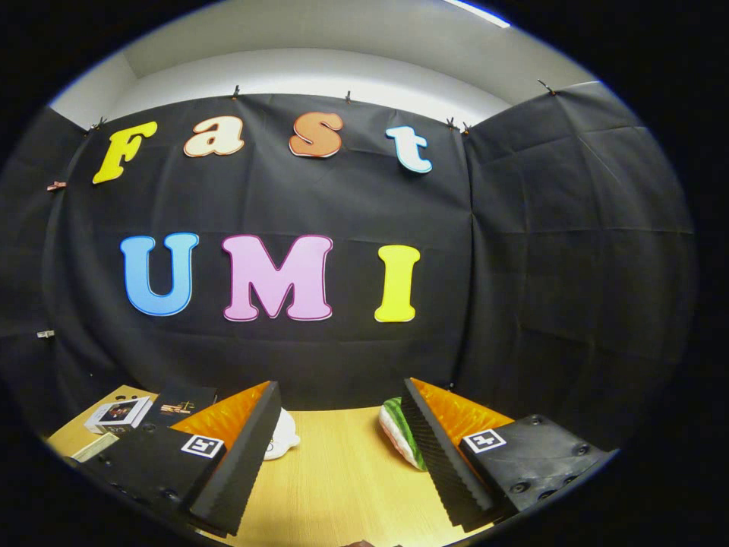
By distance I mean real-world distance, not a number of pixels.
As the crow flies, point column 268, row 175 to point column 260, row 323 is 56.0 cm.
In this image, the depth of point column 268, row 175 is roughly 73.0 cm.
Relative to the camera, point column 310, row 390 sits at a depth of 77.1 cm.
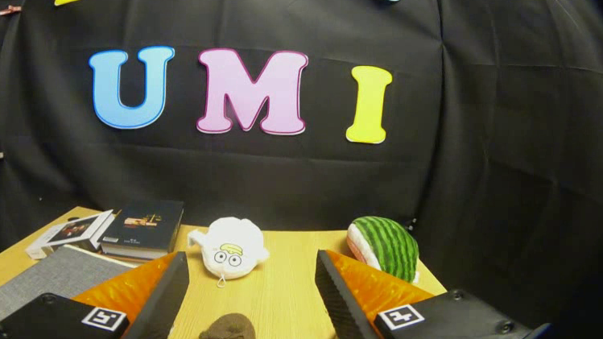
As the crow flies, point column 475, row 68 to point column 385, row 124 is 48.6 cm.
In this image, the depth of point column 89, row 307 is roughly 5.7 cm.
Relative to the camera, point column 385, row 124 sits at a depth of 94.4 cm.
